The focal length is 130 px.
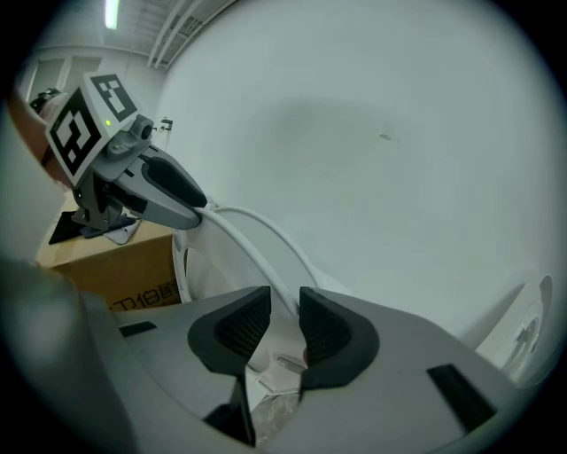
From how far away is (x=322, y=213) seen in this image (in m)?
0.339

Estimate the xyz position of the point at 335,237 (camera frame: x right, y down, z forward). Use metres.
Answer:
(0.130, 0.033, 0.330)

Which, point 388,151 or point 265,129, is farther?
point 265,129

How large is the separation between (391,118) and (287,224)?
38.9 centimetres

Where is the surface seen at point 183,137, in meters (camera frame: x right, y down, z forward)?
(-0.727, -0.624, 0.739)

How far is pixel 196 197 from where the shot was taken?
6.64 inches

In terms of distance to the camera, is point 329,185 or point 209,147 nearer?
point 329,185

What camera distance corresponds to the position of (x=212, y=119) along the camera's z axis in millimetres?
533

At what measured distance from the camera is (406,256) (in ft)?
0.808

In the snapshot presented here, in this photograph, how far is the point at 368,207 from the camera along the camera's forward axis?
28.1 cm

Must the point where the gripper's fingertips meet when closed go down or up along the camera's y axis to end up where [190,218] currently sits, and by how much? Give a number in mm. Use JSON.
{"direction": "up", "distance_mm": 59}

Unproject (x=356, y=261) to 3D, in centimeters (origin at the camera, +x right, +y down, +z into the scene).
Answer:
(18.2, 9.4, 31.0)

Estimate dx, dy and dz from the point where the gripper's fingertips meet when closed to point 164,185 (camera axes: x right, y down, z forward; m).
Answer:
(-0.162, -0.107, 0.042)

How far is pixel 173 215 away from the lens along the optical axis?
11.1cm

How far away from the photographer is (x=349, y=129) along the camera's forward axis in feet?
0.878

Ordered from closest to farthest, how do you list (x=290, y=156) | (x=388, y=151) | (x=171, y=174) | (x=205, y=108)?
(x=171, y=174) → (x=388, y=151) → (x=290, y=156) → (x=205, y=108)

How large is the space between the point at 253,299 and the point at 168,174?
0.192 m

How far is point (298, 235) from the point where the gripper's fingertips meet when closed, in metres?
0.283

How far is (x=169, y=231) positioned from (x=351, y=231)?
19.63 inches

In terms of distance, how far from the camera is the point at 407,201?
0.232 metres

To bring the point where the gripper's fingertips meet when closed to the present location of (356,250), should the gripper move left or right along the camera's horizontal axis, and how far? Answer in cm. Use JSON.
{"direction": "right", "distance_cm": 18.6}

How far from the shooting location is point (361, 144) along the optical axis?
263 millimetres

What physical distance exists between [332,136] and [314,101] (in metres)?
0.129

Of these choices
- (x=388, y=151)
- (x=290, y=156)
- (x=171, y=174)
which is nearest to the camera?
(x=171, y=174)

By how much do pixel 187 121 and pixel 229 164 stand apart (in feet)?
2.373

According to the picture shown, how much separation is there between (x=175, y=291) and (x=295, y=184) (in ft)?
1.860

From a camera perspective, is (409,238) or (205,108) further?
(205,108)
